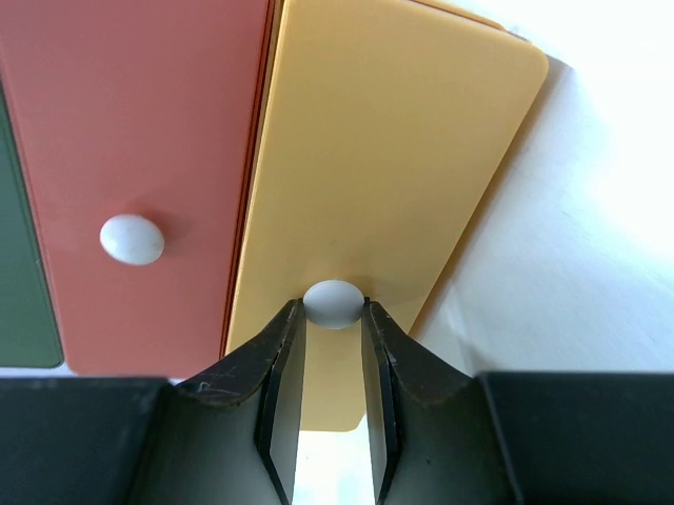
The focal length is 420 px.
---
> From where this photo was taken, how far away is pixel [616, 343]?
around 8.2 cm
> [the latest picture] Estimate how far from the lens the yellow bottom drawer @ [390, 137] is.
around 11.4 cm
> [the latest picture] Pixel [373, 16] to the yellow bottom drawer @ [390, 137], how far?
around 3.0 cm
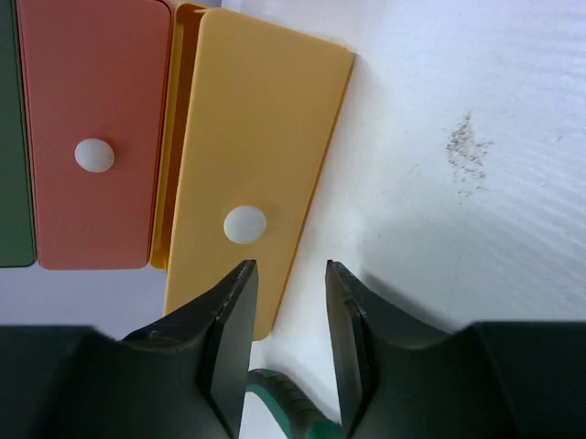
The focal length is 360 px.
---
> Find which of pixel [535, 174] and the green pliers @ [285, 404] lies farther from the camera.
the green pliers @ [285, 404]
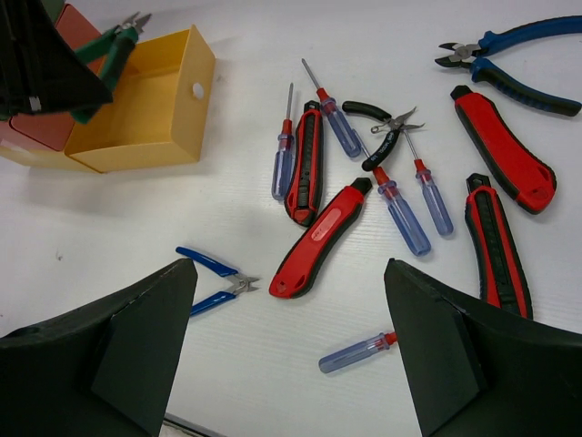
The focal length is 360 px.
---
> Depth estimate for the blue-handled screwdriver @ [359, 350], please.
around 32.8 cm
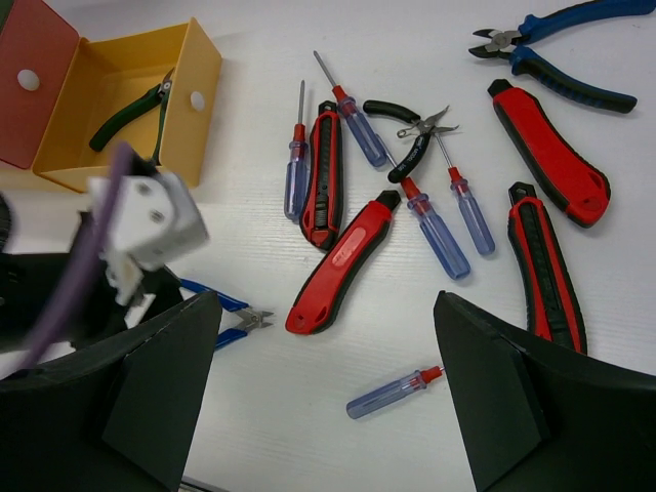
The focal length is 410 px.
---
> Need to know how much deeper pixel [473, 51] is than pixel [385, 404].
around 5.8 cm
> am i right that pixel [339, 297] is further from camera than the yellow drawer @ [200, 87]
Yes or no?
no
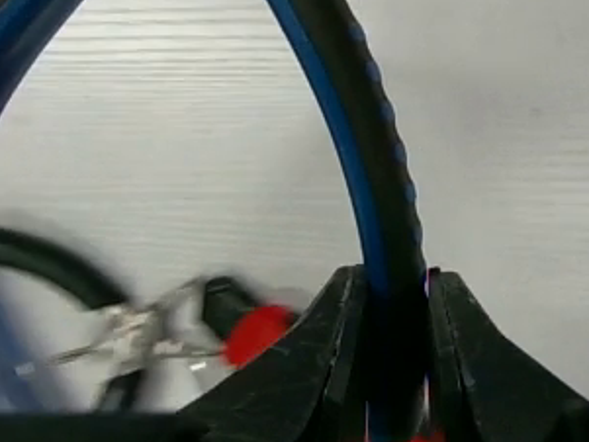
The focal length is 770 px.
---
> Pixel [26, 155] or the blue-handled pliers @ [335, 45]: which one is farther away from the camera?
pixel [26, 155]
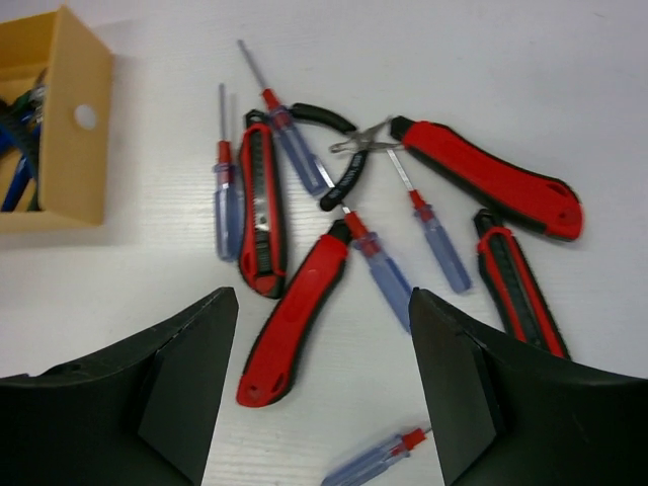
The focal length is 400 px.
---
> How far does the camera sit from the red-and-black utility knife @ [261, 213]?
around 31.7 cm
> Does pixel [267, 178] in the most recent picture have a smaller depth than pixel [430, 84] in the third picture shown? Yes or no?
yes
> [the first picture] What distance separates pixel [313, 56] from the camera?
around 10.1 cm
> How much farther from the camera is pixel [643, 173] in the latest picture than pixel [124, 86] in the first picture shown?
15.8 cm
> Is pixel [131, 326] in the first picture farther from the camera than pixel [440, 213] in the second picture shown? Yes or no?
yes
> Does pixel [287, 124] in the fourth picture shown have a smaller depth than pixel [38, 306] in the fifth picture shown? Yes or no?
no
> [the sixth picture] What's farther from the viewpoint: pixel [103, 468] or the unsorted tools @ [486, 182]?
the unsorted tools @ [486, 182]
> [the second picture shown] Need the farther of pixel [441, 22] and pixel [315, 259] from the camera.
pixel [315, 259]
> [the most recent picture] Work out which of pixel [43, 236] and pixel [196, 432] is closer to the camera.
pixel [196, 432]
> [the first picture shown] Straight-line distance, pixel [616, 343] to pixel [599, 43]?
around 6.9 cm
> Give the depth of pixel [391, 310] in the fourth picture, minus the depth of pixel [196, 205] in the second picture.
18.0 cm
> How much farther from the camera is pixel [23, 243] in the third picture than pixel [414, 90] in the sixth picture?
23.9 cm
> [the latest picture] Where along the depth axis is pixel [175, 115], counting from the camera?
around 36.9 cm
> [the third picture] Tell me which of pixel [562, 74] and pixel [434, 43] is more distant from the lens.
pixel [434, 43]
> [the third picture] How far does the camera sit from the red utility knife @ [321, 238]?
around 36.8 cm
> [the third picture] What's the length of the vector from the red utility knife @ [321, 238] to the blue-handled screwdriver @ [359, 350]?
around 11.3 cm
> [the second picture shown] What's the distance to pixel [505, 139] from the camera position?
around 9.6 cm
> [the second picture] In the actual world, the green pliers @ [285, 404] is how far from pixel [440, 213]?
around 12.4 cm
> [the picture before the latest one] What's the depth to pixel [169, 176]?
around 28.7 cm
